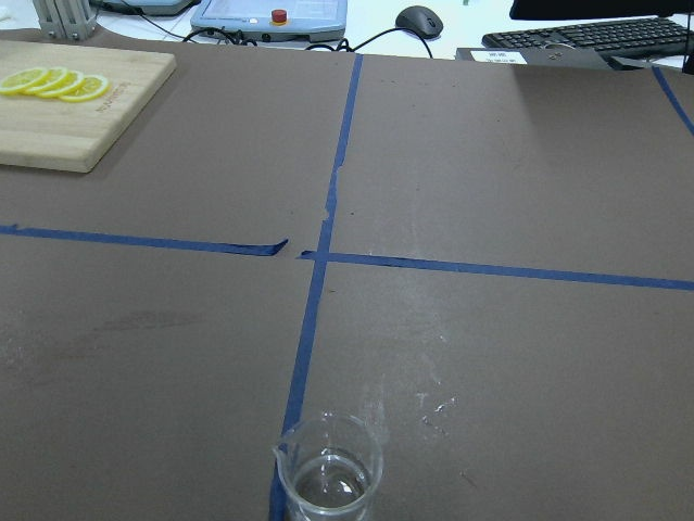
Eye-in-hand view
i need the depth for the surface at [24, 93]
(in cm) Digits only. 55
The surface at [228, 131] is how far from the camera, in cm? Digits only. 55
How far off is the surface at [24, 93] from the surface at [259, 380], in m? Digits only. 0.45
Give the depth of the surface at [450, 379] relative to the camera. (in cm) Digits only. 34
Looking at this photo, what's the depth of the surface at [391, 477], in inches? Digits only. 11
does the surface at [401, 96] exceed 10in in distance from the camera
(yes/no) yes
